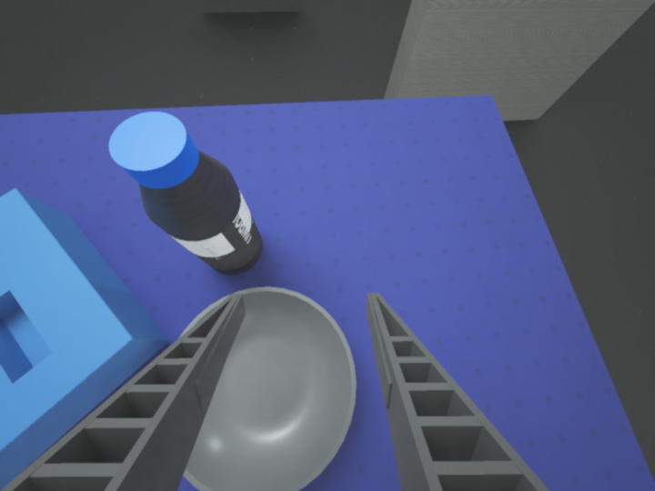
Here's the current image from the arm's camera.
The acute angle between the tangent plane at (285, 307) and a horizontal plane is 49°.
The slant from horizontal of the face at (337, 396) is 51°.
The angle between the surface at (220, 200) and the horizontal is 66°.
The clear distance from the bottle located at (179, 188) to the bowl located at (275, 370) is 2 centimetres.
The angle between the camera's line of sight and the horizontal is 70°.
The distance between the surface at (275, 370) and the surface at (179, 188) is 14 centimetres.
